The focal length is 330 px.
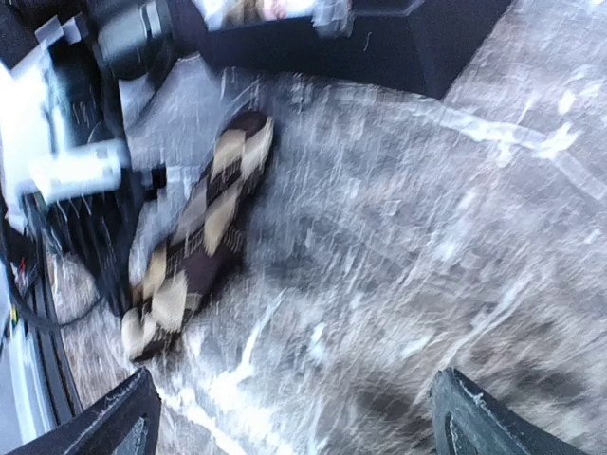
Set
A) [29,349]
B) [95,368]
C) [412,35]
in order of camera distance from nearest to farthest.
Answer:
[412,35] → [95,368] → [29,349]

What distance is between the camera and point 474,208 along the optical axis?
0.153 m

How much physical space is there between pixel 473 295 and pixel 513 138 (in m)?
0.103

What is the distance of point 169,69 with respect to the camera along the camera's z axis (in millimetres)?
167

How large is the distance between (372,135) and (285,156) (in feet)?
0.222

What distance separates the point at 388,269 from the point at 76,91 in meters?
0.216

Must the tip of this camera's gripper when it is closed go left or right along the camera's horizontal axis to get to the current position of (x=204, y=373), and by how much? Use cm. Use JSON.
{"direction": "left", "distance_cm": 5.3}

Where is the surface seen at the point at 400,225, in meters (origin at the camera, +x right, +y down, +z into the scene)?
(0.057, -0.002, 0.169)

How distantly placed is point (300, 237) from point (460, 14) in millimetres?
197

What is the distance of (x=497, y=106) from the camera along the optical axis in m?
0.179

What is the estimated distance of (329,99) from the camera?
26.1cm

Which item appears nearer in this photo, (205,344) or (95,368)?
(205,344)

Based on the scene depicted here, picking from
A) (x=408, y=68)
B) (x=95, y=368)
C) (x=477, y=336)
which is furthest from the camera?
(x=95, y=368)

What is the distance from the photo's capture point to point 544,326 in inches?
4.23

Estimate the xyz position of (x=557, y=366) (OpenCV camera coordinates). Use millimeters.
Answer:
(109, 58, 96)

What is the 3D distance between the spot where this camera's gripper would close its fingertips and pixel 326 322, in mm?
67

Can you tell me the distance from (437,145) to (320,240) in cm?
9.5

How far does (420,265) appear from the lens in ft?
0.497

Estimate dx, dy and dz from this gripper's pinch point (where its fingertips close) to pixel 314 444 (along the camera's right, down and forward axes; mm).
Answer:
(9, 47, 33)

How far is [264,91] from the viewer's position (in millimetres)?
321

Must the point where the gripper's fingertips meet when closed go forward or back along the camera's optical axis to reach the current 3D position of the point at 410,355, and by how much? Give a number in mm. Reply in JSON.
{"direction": "forward", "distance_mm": 37}

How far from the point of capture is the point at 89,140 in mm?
169

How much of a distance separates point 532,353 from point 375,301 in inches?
3.13

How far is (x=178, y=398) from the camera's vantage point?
0.170 meters

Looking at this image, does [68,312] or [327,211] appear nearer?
[327,211]

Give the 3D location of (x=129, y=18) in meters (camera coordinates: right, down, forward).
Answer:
(-0.094, -0.120, 0.142)

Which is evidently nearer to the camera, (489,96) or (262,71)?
(489,96)
